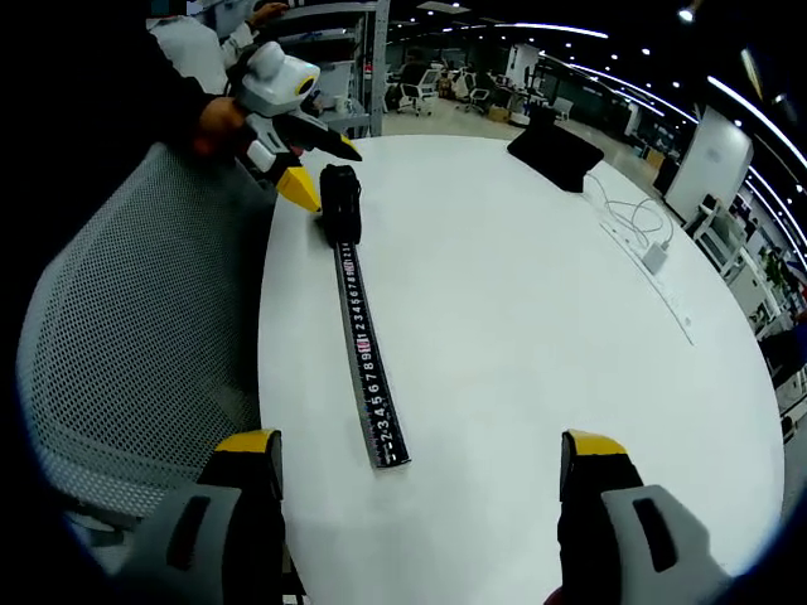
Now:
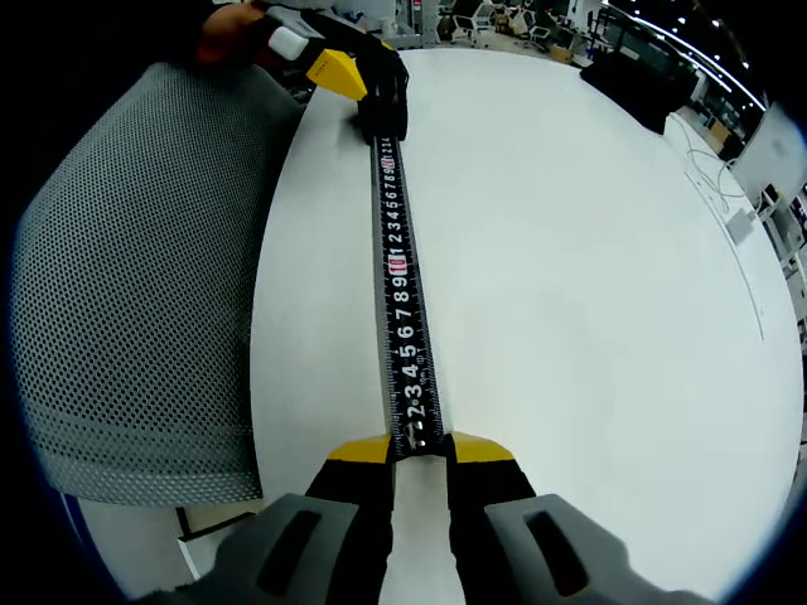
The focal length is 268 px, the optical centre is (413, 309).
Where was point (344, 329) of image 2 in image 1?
[330, 396]
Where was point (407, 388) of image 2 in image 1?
[379, 431]
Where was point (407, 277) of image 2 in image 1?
[371, 353]
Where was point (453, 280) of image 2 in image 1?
[401, 358]
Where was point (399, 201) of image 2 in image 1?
[360, 298]
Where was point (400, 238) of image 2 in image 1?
[363, 326]
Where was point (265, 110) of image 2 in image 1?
[243, 206]
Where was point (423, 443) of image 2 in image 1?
[393, 464]
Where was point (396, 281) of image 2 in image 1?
[364, 356]
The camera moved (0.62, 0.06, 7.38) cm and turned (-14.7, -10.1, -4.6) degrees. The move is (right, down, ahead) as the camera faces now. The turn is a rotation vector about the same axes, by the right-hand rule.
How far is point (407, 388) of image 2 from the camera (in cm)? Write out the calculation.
In image 1: (379, 431)
Lens distortion: too large to triangulate
Estimated depth ≈ 12.5 cm
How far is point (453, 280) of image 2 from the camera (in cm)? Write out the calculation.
In image 1: (401, 358)
Lens distortion: small
Corrected for the turn = (401, 358) rotated by (14.7, 10.1, 4.6) degrees = (447, 289)
Parallax in y = 289 - 280 = 9 px, too small to triangulate
Estimated depth ≈ 15.8 cm
